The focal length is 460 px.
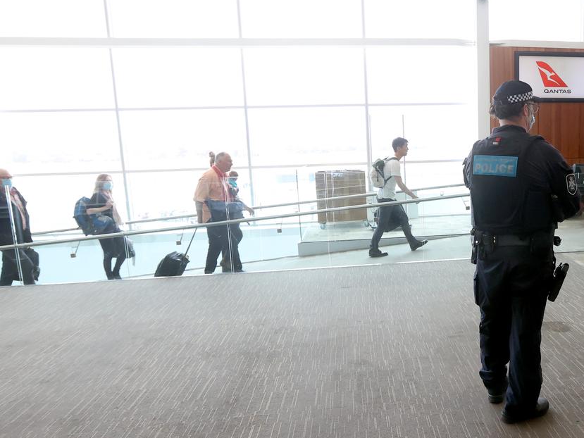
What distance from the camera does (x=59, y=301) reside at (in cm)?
440

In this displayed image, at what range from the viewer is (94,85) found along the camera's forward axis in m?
9.27

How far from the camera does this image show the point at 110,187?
551cm

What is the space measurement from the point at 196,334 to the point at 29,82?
325 inches

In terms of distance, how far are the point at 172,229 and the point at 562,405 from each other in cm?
429

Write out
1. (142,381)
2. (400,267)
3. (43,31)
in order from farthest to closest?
(43,31)
(400,267)
(142,381)

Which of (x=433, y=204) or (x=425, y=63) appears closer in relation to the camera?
(x=433, y=204)

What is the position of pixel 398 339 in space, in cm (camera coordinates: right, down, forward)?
(71, 80, 301)

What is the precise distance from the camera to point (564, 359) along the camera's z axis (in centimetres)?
260

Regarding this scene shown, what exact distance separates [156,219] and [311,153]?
4.89 m

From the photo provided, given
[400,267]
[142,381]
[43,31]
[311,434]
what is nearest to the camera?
[311,434]

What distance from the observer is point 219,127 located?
9689mm

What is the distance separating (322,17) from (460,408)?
8.84 metres

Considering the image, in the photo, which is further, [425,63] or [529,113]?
[425,63]

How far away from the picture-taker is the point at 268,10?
9314mm

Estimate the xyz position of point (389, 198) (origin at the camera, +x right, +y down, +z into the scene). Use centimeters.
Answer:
(120, -25, 562)

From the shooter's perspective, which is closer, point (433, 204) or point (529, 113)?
point (529, 113)

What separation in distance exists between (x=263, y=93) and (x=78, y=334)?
713 centimetres

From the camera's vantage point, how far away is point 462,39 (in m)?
9.39

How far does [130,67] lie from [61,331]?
23.2 feet

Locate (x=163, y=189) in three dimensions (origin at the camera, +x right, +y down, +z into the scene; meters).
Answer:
(-2.78, -0.63, 9.87)

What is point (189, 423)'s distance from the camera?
2175mm

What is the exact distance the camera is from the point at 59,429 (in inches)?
86.4
